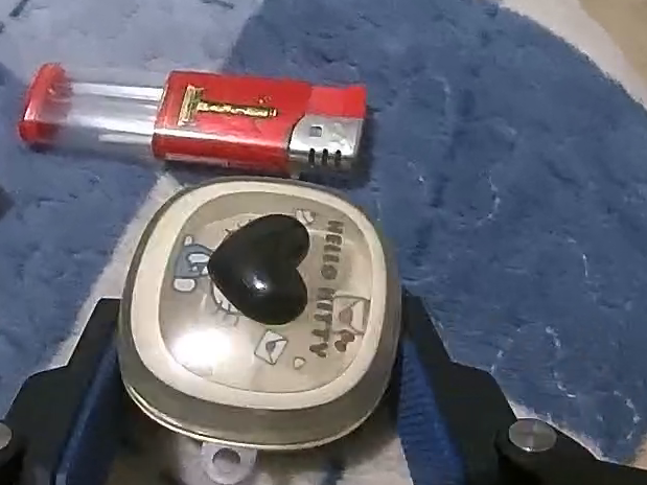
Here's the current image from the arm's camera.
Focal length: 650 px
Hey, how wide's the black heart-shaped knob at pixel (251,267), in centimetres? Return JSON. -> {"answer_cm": 1.4}
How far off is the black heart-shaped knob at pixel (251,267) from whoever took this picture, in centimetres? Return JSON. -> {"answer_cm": 9.9}
